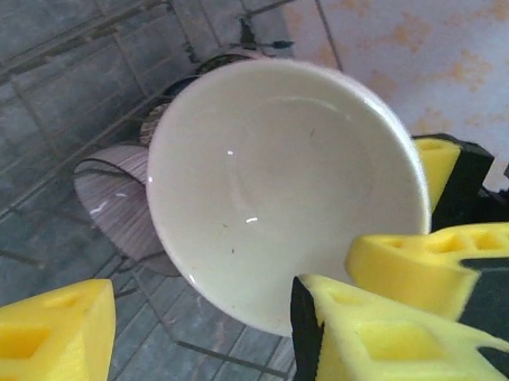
<question>Is the part of the dish rack seen at column 27, row 6 lost if only the right half of the frame is kept?</question>
<answer>yes</answer>
<question>If this photo were mirrored left to right, would the part of the dish rack seen at column 27, row 6 end up on the left half?</question>
<answer>no</answer>
